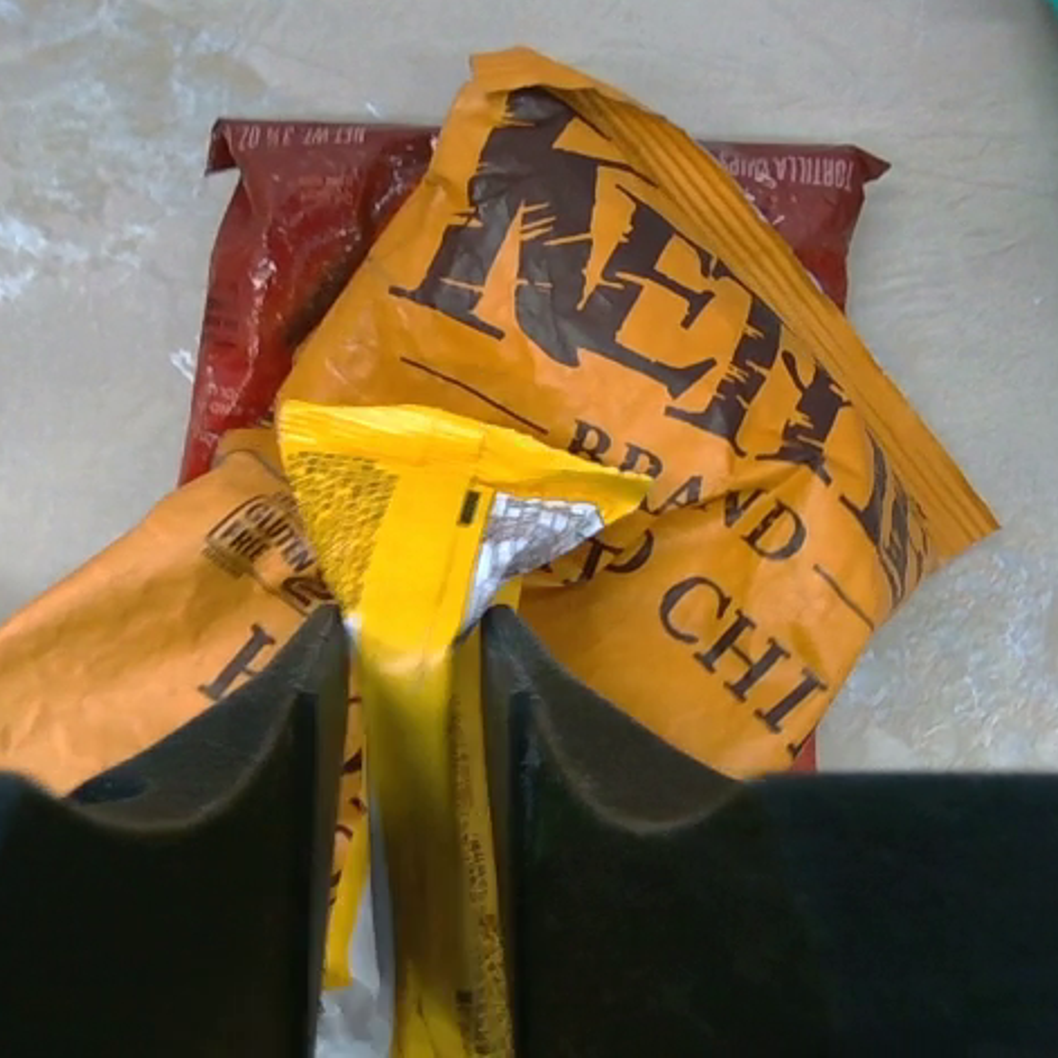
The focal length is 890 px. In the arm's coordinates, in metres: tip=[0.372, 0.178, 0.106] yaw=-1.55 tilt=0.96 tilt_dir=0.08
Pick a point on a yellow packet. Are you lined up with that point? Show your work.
Yellow packet: at (407, 520)
Spot straight below the gripper: (414, 624)
Offset right in the picture ≈ -0.001 m
Offset up in the picture ≈ 0.017 m
Picture right, in the arm's axes = (cos(yaw), sin(yaw)) = (cos(-1.55), sin(-1.55)) = (0.021, -1.000)
Picture up, in the arm's axes = (-sin(yaw), cos(yaw)) = (1.000, 0.021)
Move = offset right × picture right + offset up × picture up = -0.001 × (0.021, -1.000) + 0.017 × (1.000, 0.021) = (0.017, 0.001) m
Goal = tip + move = (0.372, 0.178) + (0.017, 0.001) = (0.389, 0.179) m
Distance to move = √(0.017² + 0.001²) = 0.017 m
Lined up (within 0.02 m)? 0.017 < 0.02, so yes
